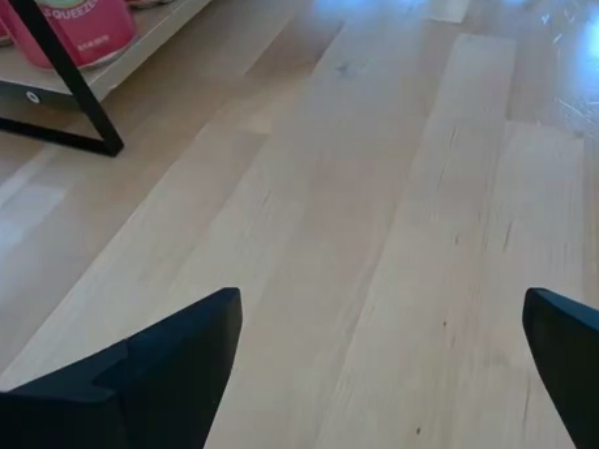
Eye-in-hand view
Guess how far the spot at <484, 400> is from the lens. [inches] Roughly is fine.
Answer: 6 inches
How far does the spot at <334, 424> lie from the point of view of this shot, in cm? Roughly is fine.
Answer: 16 centimetres
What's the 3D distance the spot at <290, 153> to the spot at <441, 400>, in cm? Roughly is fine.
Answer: 16 centimetres
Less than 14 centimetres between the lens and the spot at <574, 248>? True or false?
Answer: False
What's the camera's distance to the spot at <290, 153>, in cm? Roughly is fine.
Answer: 26 centimetres
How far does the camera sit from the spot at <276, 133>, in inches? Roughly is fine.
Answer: 11 inches
